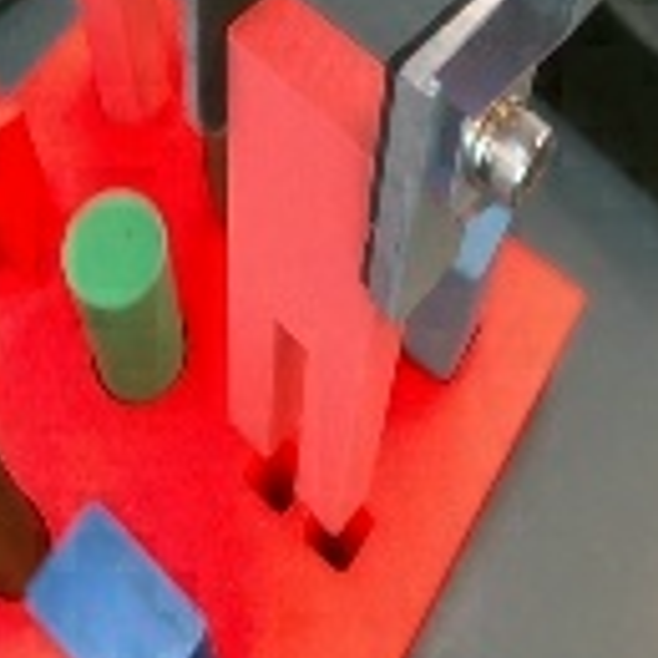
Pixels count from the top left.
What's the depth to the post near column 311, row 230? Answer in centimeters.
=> 16.0
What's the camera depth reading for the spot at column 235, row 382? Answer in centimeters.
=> 22.0
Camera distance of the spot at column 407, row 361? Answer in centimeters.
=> 28.8
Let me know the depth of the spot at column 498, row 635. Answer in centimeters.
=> 30.3
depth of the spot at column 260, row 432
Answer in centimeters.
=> 22.6
